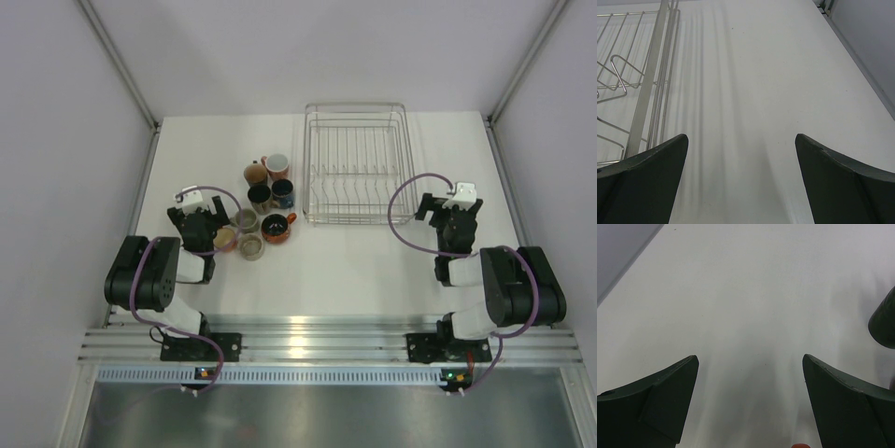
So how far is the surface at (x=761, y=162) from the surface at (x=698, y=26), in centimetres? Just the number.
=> 30.5
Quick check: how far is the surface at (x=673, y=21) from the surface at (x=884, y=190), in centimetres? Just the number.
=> 43.3
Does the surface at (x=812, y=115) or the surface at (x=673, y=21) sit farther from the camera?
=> surface at (x=673, y=21)
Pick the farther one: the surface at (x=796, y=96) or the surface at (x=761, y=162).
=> surface at (x=796, y=96)
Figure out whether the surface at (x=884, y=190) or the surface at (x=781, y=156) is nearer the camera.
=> surface at (x=884, y=190)
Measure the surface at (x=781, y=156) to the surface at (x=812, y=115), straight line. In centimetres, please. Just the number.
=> 8.0
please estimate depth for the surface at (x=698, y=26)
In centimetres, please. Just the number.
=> 37.4
